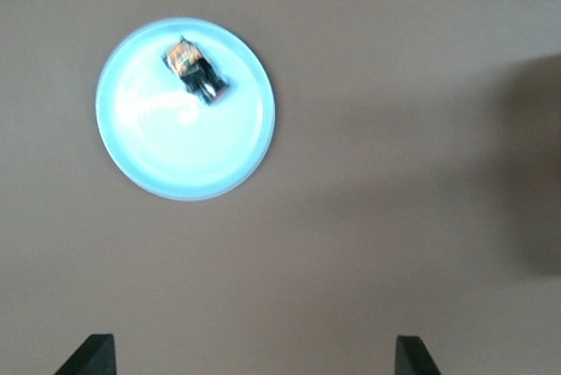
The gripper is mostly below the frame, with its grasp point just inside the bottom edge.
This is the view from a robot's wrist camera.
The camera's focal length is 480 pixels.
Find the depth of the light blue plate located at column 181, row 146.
20.2 inches
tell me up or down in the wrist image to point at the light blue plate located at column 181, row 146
up
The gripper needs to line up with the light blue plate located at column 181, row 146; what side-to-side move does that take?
left: 4.0 inches
